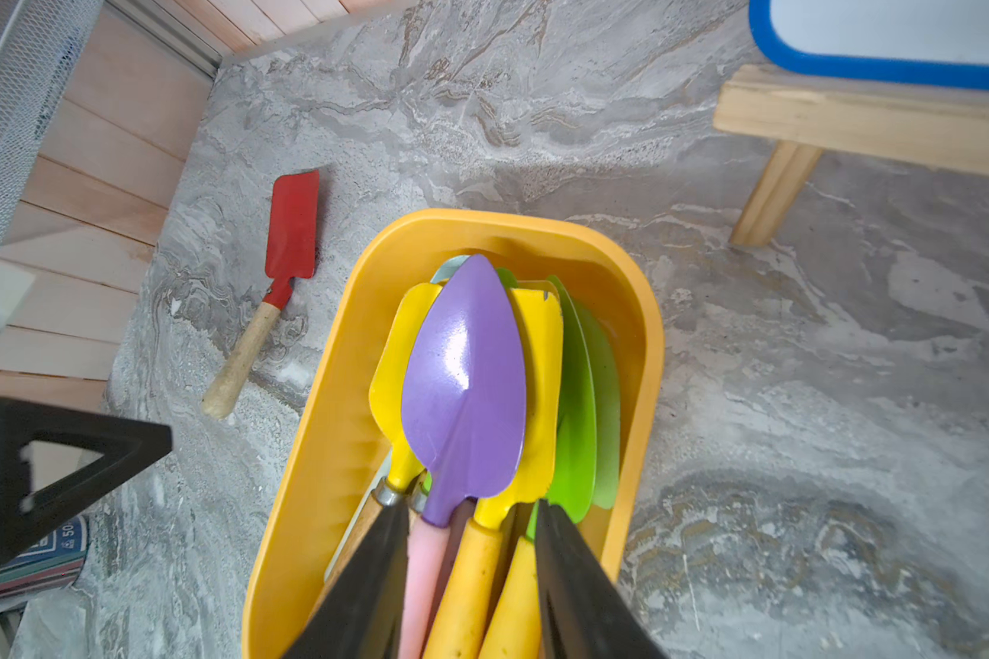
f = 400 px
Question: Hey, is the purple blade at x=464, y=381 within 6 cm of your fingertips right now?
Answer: No.

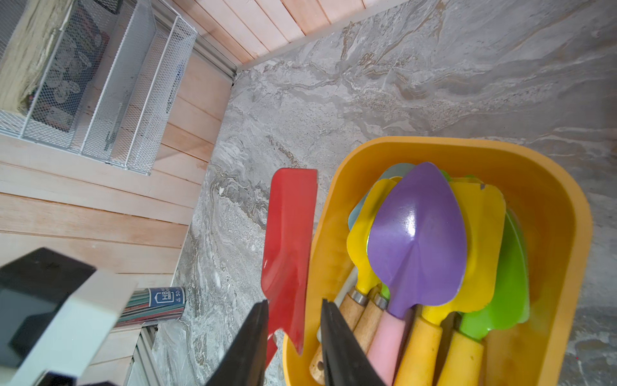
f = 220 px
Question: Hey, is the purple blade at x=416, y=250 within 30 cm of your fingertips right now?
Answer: Yes.

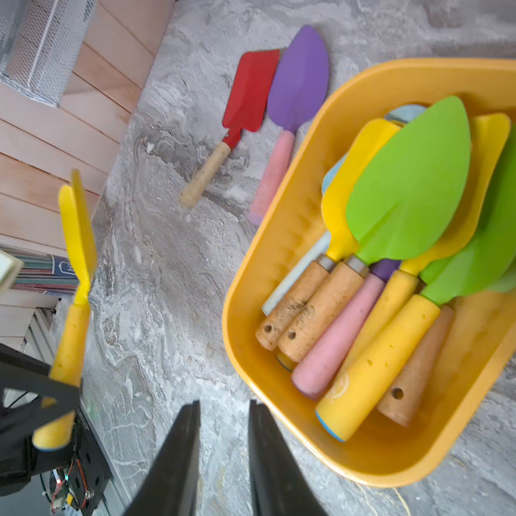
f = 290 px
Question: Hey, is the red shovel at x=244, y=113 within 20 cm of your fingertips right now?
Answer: No.

